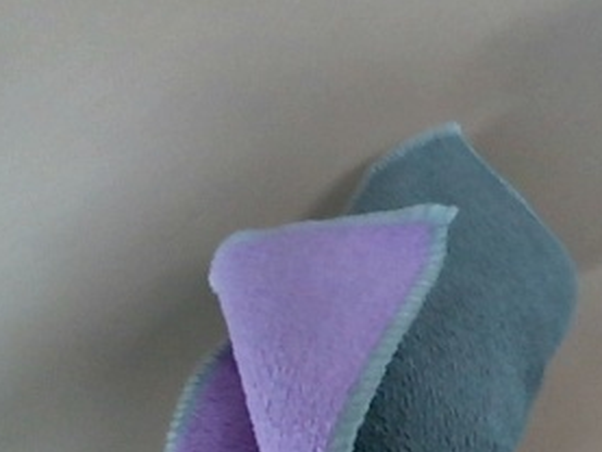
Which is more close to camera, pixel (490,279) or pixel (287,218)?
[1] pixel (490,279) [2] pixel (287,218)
[1] pixel (490,279)
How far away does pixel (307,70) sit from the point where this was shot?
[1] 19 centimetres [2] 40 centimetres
[2] 40 centimetres
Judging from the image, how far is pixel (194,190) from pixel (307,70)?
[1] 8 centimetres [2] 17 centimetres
[1] 8 centimetres
